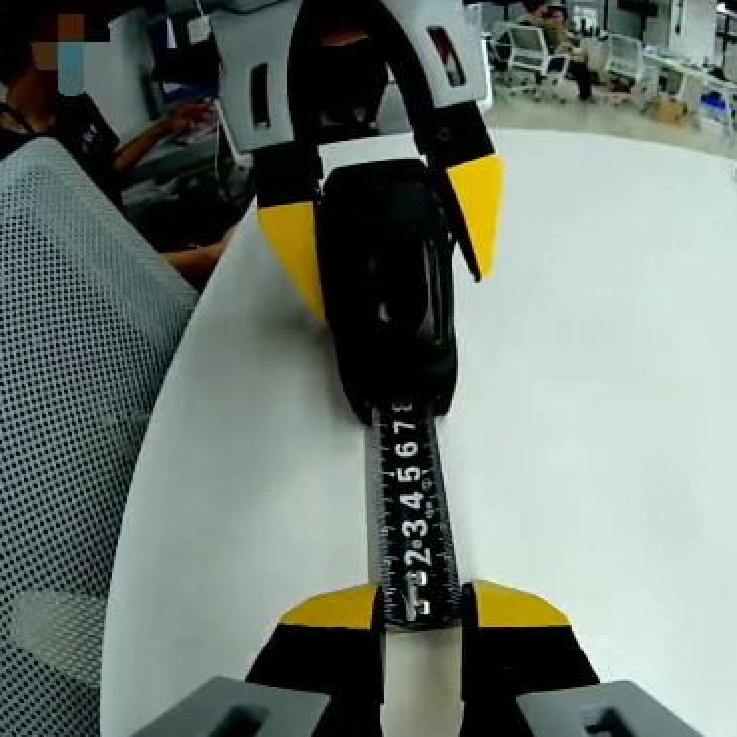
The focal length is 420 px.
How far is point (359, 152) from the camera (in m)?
0.419
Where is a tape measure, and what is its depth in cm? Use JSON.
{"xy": [405, 467], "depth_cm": 14.2}
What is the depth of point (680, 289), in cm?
22.2
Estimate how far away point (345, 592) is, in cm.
9.3
